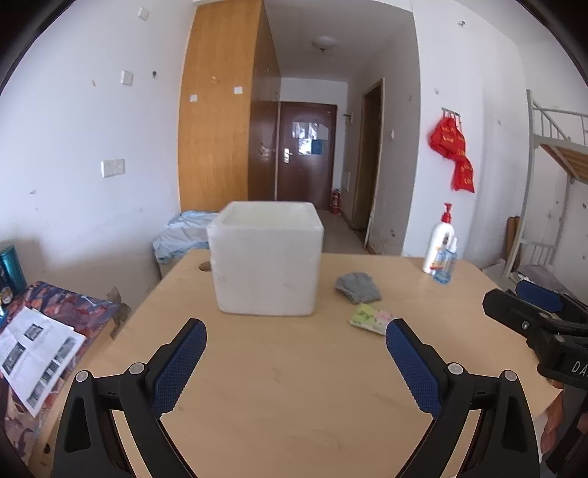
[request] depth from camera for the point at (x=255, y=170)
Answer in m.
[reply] 1.895 m
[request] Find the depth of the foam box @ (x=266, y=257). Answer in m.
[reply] 0.334 m
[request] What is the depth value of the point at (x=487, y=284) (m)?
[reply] 0.494 m
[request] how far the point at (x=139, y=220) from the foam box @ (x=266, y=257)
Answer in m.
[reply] 1.225 m
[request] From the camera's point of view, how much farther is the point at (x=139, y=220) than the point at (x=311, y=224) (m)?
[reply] 0.789 m
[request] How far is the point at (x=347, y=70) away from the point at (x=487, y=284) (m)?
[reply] 3.664 m
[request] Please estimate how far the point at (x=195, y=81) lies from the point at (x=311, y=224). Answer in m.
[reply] 1.753 m
